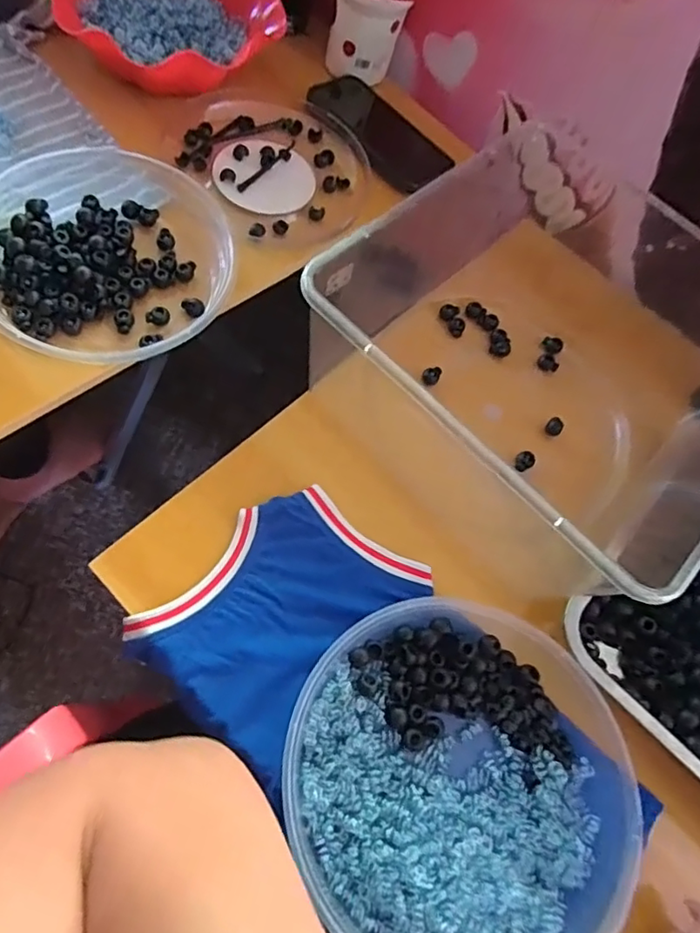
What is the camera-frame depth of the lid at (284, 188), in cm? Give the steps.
Edges: (176, 165), (369, 165)
True size across the view: about 19.1 cm
Size in the image = 369 - 176 = 193 px
Focal length: about 580 px
Distance from the camera = focal length * true size / size in the image = 580 * 19.1 / 193 = 57.4 cm
